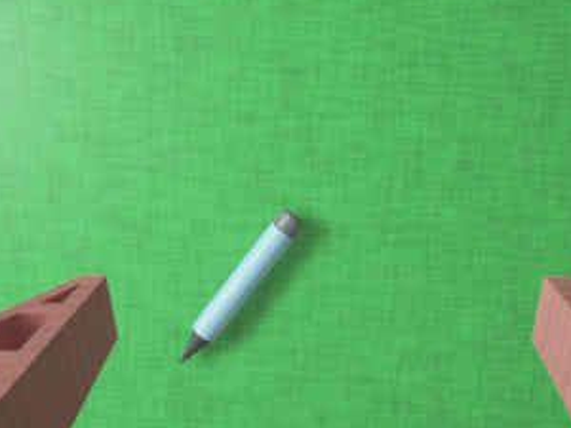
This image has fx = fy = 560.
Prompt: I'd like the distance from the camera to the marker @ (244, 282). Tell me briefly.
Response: Estimated at 10.2 inches.

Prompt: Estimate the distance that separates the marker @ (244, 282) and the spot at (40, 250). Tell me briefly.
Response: Looks like 3.9 inches.

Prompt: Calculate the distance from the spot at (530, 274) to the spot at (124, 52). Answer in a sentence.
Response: It comes to 8.6 inches.

